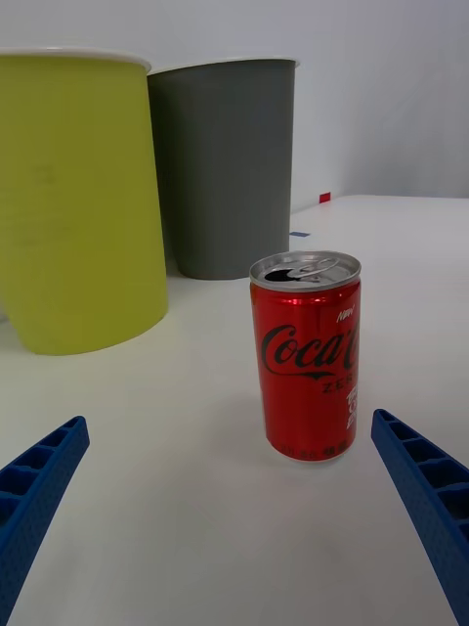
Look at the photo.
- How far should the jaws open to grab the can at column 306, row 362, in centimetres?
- 4.9 cm
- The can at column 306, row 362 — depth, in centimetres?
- 17.5 cm
